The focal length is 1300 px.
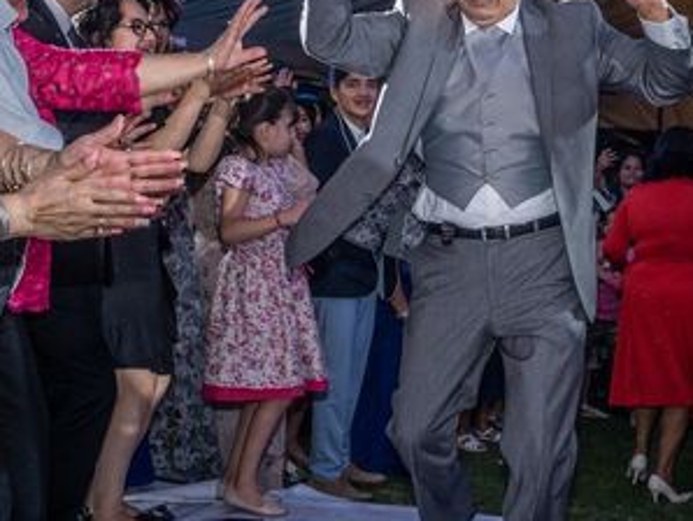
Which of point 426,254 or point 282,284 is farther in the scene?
point 282,284

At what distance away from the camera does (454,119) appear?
3372mm

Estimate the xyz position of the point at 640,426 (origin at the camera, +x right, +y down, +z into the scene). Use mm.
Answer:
(1302, 737, 5712)

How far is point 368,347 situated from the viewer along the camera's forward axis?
5.30m

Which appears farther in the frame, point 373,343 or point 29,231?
point 373,343

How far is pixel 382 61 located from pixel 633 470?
2.96m

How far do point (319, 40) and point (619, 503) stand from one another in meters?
2.76

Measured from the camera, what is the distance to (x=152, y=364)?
3948mm

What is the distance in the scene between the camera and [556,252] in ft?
10.8

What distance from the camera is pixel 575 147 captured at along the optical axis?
3240mm

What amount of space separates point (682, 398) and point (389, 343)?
50.6 inches

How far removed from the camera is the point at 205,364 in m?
4.69

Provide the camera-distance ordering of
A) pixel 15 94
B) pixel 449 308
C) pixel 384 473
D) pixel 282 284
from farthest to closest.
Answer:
pixel 384 473 → pixel 282 284 → pixel 449 308 → pixel 15 94

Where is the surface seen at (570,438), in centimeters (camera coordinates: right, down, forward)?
(56, 44, 324)

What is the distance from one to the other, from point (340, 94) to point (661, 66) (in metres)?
2.18

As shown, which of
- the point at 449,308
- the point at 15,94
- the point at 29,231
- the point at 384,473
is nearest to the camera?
the point at 29,231

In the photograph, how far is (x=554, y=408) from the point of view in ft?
10.5

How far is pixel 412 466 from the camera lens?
3.45 m

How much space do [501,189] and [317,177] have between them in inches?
80.5

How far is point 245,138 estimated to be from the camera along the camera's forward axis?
4786 mm

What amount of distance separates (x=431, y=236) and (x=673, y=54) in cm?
78

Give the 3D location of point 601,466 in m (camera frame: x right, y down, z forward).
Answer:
(1.21, 0.98, 6.13)

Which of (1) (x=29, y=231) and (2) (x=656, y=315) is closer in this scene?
(1) (x=29, y=231)
